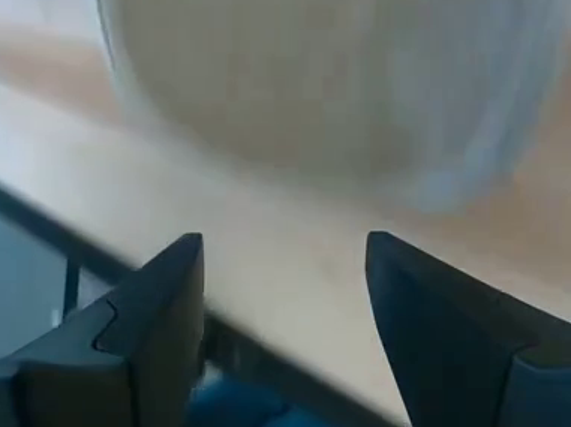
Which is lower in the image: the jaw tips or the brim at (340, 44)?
the jaw tips
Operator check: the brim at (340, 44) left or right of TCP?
right
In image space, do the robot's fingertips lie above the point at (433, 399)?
yes
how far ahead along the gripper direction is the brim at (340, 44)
around 7.3 cm
